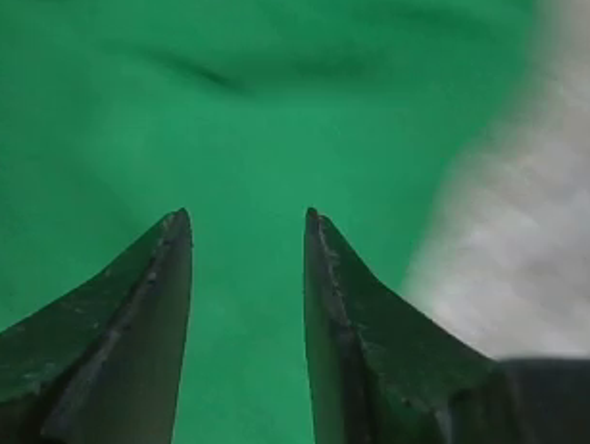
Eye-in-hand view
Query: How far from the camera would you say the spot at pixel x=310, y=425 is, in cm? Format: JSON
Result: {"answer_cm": 28.4}
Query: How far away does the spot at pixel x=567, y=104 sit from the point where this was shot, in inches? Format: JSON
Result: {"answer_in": 9.4}
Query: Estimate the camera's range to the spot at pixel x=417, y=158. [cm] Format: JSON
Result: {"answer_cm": 25.1}
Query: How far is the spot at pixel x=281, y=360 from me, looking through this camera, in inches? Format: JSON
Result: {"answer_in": 11.0}
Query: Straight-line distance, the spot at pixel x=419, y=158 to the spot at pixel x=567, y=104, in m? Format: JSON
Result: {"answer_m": 0.050}
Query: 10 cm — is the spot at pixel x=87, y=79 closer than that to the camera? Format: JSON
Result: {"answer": false}
